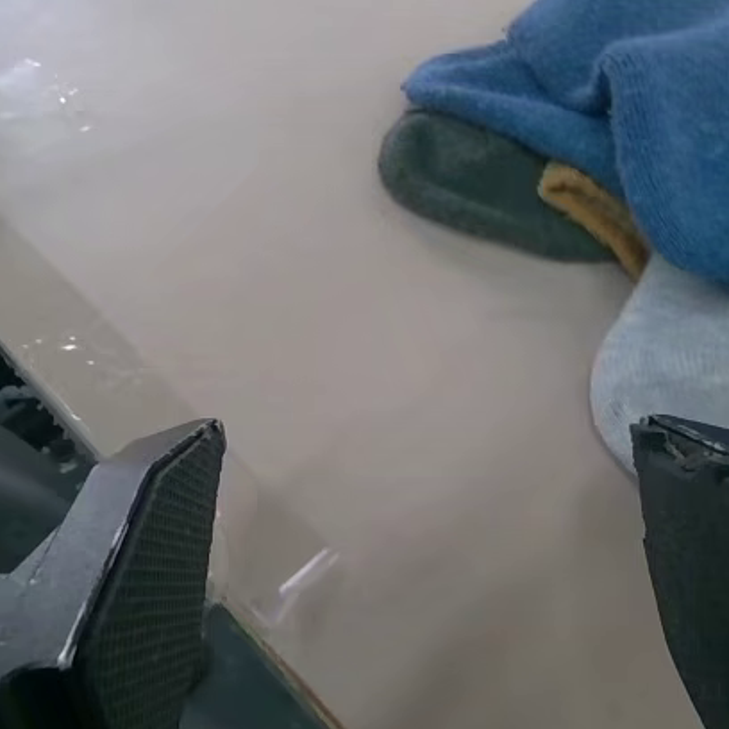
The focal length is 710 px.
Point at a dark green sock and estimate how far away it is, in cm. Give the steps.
Location: (456, 172)
Endpoints: (484, 237), (518, 145)
Size in the image = sqrt((518 - 484)^2 + (237 - 145)^2) = 98 px
Real size ≈ 2.7 cm
Depth = focal length * real size / size in the image = 710 * 2.7 / 98 = 19.6 cm
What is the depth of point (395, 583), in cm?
12.8
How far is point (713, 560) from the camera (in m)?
0.075
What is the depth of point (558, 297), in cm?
17.0
